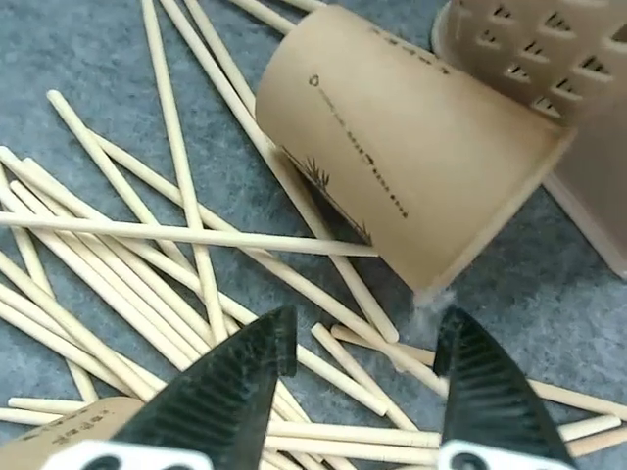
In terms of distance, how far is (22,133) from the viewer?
20.0cm

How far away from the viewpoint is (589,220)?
0.178 m

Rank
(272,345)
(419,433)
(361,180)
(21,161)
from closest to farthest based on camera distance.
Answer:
(272,345) → (361,180) → (419,433) → (21,161)

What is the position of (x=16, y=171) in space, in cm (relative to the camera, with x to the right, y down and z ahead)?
(-13.5, -2.8, 19.4)

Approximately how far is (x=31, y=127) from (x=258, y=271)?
12.2 centimetres

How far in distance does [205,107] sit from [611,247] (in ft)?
0.590

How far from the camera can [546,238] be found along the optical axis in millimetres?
185

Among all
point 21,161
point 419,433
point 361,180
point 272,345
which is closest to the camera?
point 272,345

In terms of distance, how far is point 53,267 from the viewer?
194 mm

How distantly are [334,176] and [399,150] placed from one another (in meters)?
0.024

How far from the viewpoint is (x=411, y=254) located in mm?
131

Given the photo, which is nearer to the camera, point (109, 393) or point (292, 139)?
point (292, 139)

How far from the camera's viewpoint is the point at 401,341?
0.184 meters

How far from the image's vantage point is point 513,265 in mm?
184

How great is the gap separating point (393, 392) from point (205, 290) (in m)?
0.088

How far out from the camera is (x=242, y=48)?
0.649ft

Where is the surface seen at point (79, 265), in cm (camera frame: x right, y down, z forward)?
(-10.3, 1.3, 18.6)

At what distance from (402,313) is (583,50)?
0.368 ft

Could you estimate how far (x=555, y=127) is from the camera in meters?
0.129

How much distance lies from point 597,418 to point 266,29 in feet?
0.695

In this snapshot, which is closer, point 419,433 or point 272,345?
point 272,345

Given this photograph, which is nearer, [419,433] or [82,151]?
[419,433]

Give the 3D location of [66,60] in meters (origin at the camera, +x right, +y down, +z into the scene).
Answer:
(-0.118, -0.080, 0.201)
